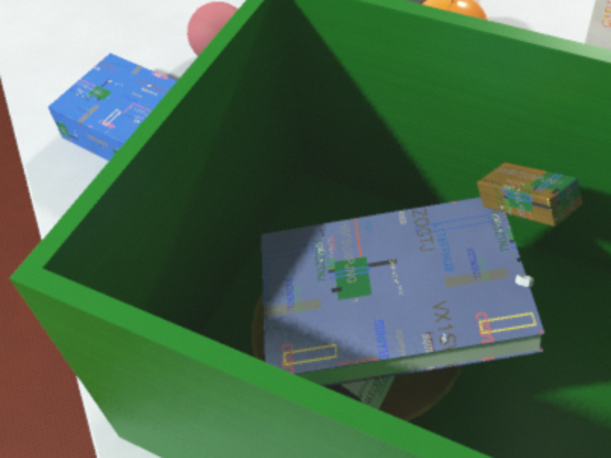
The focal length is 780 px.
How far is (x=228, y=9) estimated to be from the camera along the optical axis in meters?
0.802

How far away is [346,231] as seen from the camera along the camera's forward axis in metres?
0.566

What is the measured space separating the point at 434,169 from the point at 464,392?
7.19 inches

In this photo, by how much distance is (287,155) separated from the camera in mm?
689

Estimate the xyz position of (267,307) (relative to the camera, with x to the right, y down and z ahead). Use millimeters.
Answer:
(-26, 53, 536)

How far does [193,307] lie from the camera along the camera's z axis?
61.7 cm

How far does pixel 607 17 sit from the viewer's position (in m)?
0.775

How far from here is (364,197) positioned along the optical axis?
0.716 m

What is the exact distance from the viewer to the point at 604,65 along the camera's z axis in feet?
1.615

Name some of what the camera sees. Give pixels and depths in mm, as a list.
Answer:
- box [531, 193]: 509 mm
- book [396, 294]: 523 mm

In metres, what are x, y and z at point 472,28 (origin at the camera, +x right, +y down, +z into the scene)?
(0.113, -0.136, 0.518)

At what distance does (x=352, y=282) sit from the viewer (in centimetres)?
53.6
